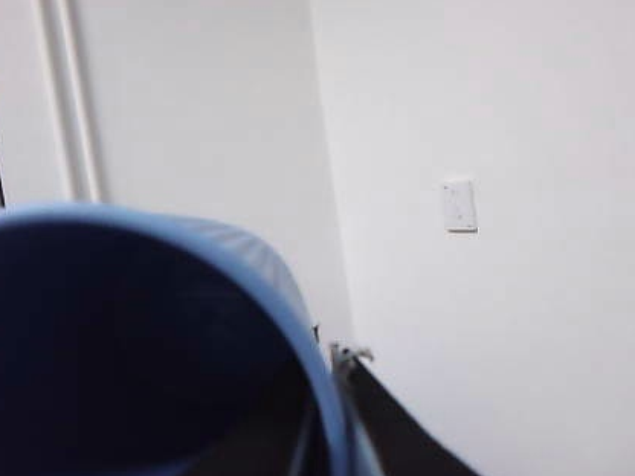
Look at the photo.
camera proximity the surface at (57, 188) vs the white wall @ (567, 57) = the white wall @ (567, 57)
